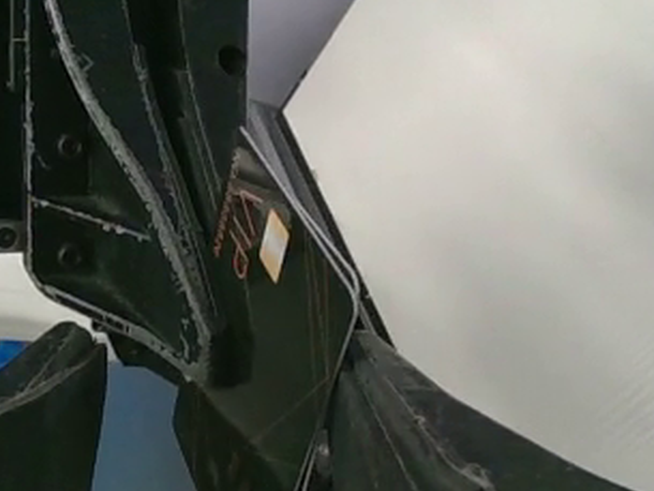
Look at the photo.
- Find the distance between point 494,166 and the camera.
- 49.0 centimeters
- Find the distance between point 646,389 and the camera.
- 37.1 centimeters
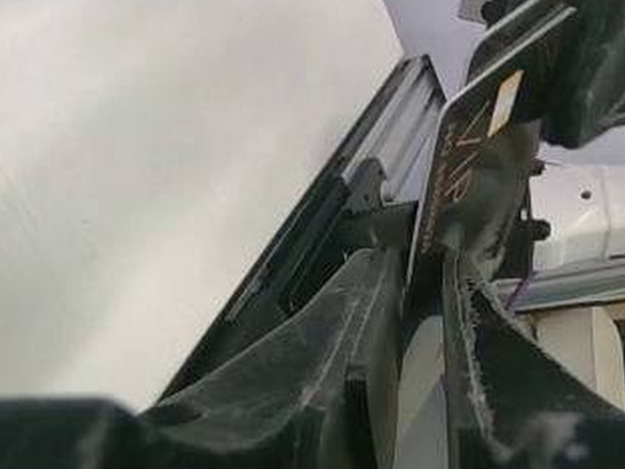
- Find the distance between point 73,127 and the camera.
- 38.7 centimeters
- Find the distance between point 193,421 and the camera.
- 7.1 centimeters
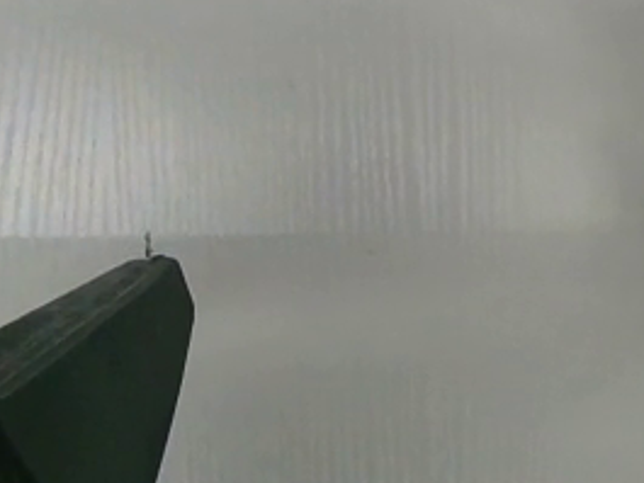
- Find the distance between point 416,297 and the camera.
- 33.9 centimeters
- Find the distance between point 640,112 and the camera.
- 36.7 centimeters
